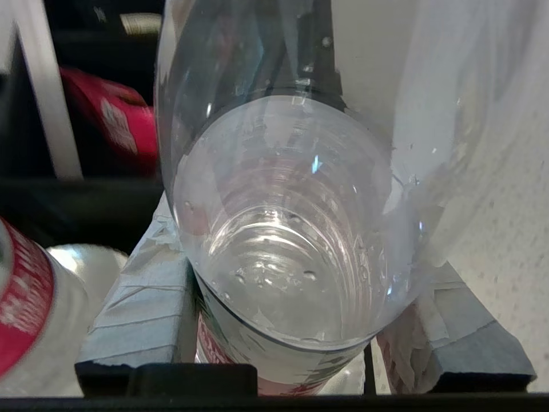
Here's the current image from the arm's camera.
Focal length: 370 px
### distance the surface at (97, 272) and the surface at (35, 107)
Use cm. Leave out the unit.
10.6

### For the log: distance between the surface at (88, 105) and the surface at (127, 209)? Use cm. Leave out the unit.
6.9

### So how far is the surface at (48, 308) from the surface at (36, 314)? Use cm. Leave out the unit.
0.8

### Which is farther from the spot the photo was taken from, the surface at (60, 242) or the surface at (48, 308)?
surface at (60, 242)

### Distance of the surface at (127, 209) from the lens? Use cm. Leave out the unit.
18.8

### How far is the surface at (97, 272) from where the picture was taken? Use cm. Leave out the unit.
19.4

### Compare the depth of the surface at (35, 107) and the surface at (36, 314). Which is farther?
surface at (35, 107)

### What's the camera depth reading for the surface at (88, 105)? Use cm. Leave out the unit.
20.5

